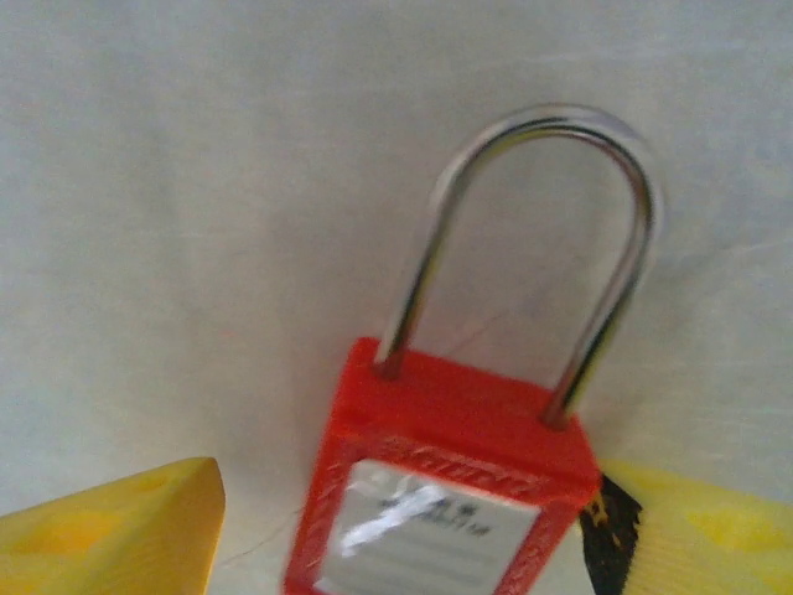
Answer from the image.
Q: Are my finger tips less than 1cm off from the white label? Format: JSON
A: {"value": false}
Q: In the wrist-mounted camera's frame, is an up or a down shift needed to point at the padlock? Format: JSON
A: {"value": "up"}
